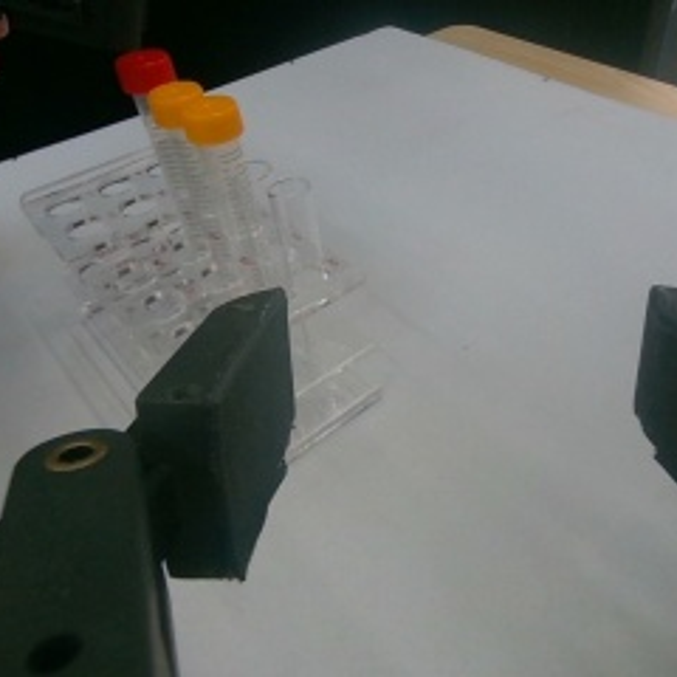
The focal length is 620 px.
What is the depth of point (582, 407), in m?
0.272
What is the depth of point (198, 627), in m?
0.209
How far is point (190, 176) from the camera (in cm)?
24.3
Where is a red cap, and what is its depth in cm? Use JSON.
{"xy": [142, 66], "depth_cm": 24.4}
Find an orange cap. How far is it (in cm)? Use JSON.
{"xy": [212, 122], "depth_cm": 21.9}
